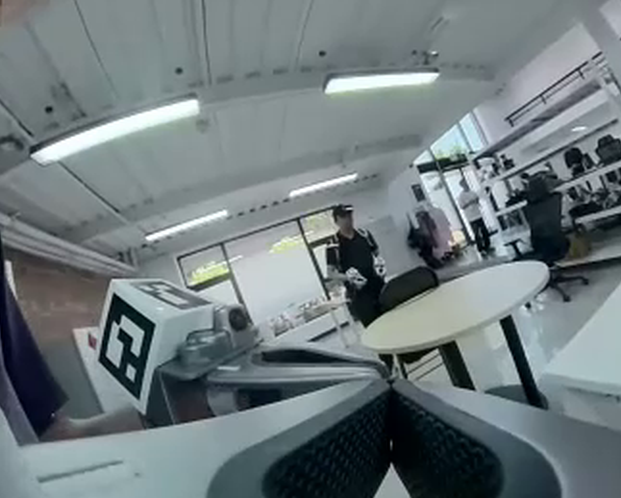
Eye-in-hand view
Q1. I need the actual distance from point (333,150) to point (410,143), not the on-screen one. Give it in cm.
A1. Roughly 130.9 cm in a straight line.

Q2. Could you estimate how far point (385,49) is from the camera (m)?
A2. 2.297 m.

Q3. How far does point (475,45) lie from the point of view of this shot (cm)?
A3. 241.1 cm from the camera.

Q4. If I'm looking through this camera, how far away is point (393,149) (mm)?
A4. Maybe 4337 mm.

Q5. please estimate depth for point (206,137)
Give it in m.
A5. Its depth is about 2.936 m.

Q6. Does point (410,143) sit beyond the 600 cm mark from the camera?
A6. no

